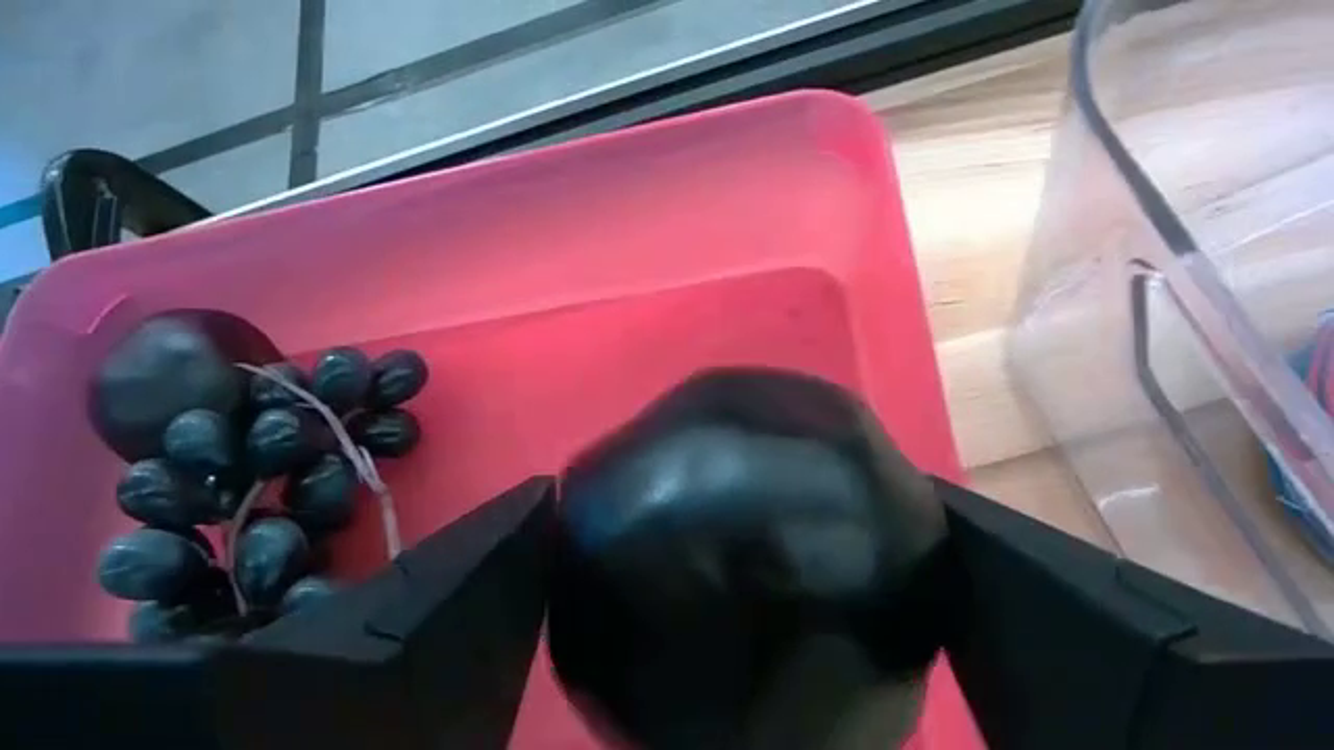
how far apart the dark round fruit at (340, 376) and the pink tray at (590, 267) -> Best guess: 8.4 cm.
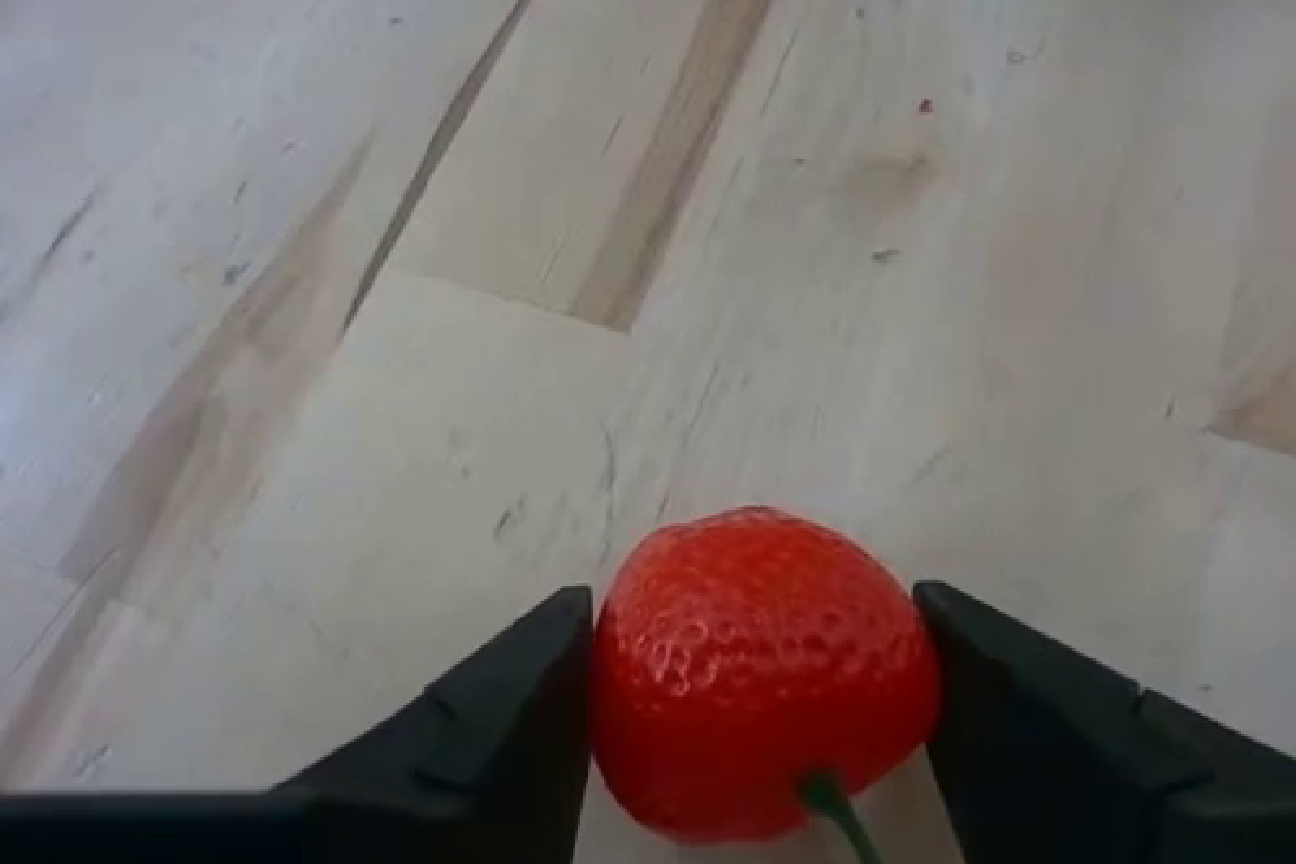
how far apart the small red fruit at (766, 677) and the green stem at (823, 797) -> Best guess: 1.5 cm.
